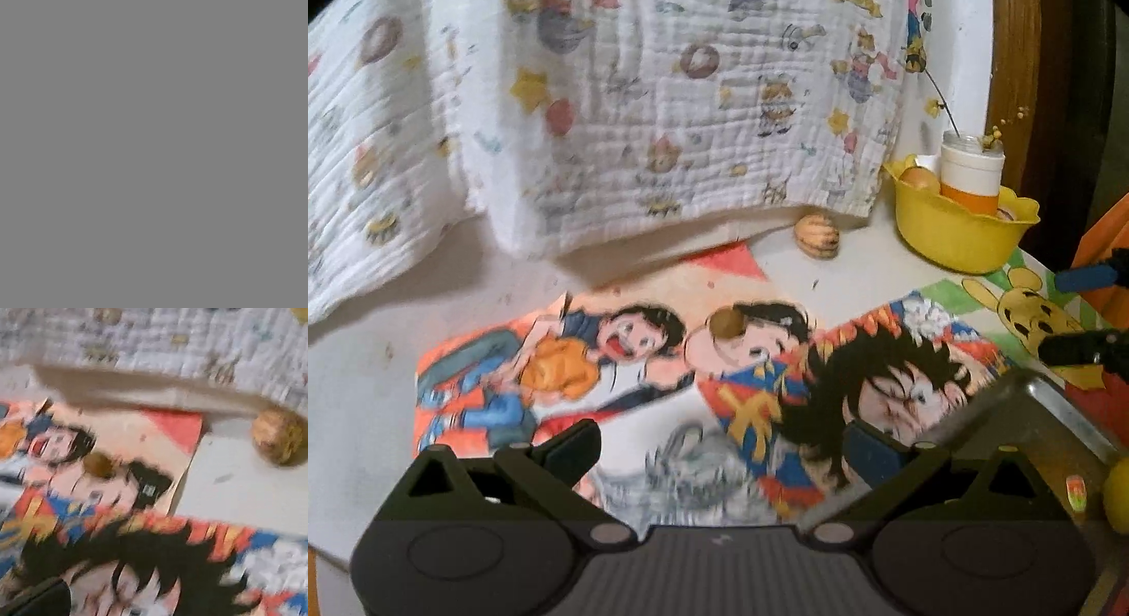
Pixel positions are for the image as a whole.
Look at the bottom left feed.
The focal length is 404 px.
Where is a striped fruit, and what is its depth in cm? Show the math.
Pixel: (278, 436)
Edges: (252, 421), (298, 450)
Size in the image = √((298 - 252)² + (450 - 421)²) = 54 px
True size ≈ 5.5 cm
Distance from the camera = focal length × true size / size in the image = 404 × 5.5 / 54 = 41.1 cm
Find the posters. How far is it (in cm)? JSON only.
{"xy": [196, 571], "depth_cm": 29.1}
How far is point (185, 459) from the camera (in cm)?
41.4
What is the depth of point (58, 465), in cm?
40.3
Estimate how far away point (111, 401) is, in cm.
45.5
